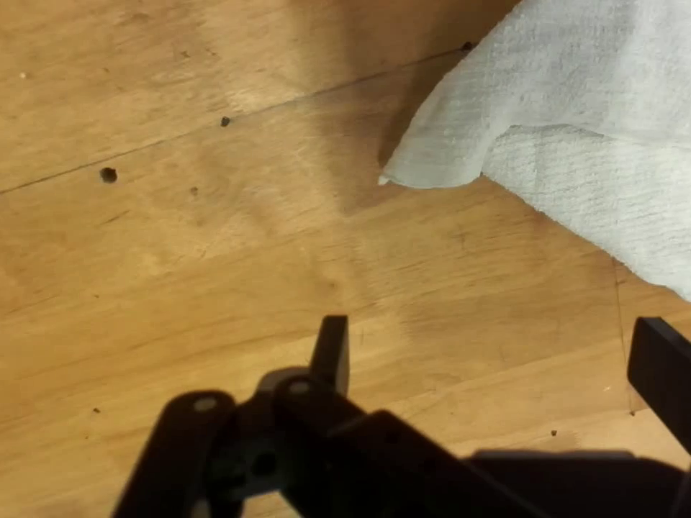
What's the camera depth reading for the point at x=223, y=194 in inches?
13.2

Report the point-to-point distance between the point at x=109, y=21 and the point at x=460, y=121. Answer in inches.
7.7

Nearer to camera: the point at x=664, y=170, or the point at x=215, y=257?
point at x=664, y=170

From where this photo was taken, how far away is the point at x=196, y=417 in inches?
4.1

